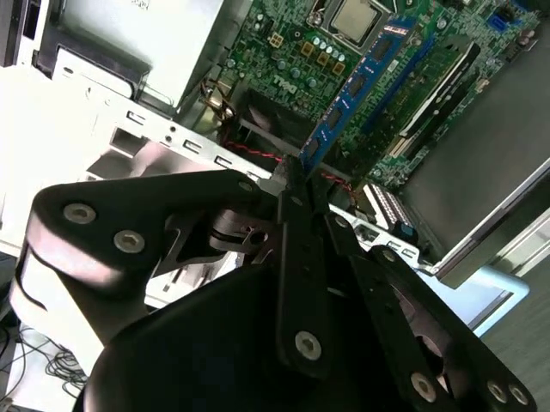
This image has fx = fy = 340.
**Question:** What distance separates the surface at 56,108 from the camera?
**Answer:** 373 mm

**Question:** What distance separates the surface at 190,139 from the camera?
**Answer:** 216 mm

**Question:** What distance separates the surface at 158,147 from the camera?
**Answer:** 392 mm

**Question:** What distance separates the surface at 175,227 from the camera?
**Answer:** 93 mm

**Question:** What distance separates the surface at 352,256 from the camera?
**Answer:** 100 mm

**Question:** What distance separates the surface at 35,15 from the camera?
**Answer:** 183 mm

**Question:** So how far away from us is the surface at 107,378 in this picture?
**Answer:** 52 mm

